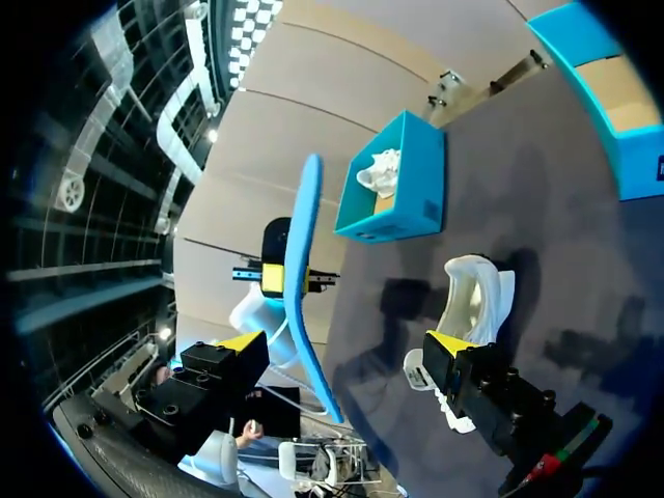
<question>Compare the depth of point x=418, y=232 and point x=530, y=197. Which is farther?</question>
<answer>point x=418, y=232</answer>
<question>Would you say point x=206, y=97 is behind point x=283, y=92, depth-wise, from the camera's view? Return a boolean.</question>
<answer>true</answer>
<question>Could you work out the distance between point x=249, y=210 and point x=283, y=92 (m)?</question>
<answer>1.11 metres</answer>
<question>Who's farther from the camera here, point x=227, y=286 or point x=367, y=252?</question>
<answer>point x=227, y=286</answer>
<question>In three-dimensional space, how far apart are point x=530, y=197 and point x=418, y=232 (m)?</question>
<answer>0.30 metres</answer>
